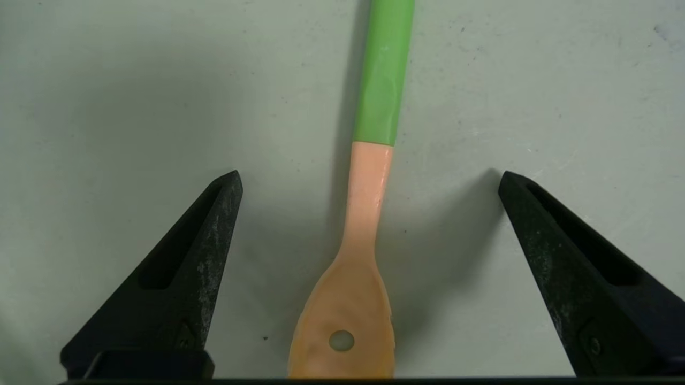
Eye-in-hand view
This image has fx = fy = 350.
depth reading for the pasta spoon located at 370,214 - 11.4 cm
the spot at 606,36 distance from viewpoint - 12.1 cm
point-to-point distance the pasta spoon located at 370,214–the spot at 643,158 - 10.4 cm
